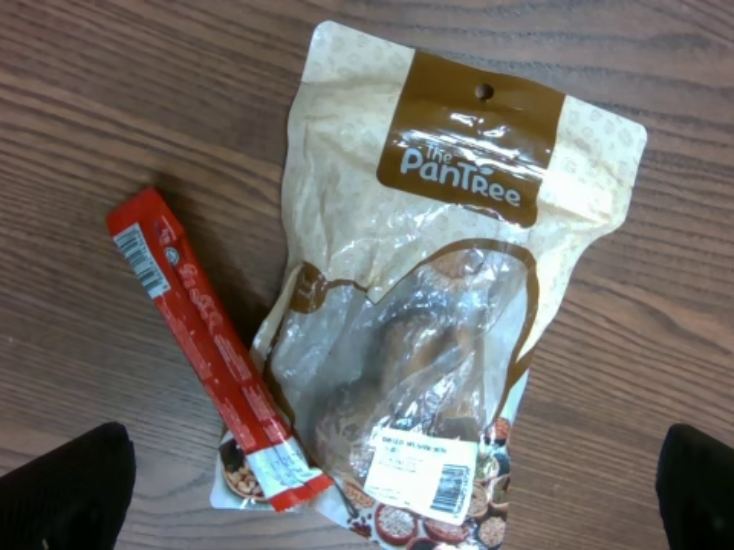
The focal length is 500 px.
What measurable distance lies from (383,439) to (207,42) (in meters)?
0.186

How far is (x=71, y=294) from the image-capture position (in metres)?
0.234

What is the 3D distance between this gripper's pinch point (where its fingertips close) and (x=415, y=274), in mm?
120

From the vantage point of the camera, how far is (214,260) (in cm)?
23.3

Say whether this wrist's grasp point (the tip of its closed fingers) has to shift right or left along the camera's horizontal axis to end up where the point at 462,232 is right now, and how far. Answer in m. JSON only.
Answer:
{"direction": "right", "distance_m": 0.036}

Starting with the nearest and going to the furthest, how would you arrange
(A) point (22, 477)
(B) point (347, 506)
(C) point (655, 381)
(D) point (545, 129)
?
(A) point (22, 477), (D) point (545, 129), (B) point (347, 506), (C) point (655, 381)

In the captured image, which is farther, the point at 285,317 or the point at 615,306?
the point at 615,306

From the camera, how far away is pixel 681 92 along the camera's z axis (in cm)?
22.4

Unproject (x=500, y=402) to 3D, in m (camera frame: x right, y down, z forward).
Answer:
(0.063, 0.060, 0.231)

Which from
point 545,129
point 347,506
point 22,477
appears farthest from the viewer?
point 347,506

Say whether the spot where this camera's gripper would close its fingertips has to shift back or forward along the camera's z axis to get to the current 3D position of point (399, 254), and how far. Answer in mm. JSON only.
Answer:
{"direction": "forward", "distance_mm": 111}

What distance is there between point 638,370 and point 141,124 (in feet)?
0.889

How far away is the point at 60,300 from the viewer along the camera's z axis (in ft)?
0.771

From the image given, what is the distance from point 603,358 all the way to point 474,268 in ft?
0.328

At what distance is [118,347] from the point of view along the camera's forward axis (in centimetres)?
24.1

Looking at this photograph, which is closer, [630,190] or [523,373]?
[630,190]

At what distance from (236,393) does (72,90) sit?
0.147 metres

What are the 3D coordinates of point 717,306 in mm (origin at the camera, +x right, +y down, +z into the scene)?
(184, 16, 250)

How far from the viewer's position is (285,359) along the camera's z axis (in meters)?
0.226

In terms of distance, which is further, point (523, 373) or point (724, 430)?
point (724, 430)

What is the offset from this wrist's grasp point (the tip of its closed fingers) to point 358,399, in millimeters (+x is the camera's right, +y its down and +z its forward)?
(-7, 21, 123)

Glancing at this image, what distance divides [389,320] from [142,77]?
0.147 metres

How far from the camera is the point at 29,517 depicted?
68 mm

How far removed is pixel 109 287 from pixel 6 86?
9.3 centimetres

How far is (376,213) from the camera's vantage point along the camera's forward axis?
7.98 inches

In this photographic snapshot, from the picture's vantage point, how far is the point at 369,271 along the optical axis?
20.9cm

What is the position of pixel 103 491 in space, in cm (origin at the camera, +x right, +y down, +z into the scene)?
(-4.4, 3.6, 8.4)
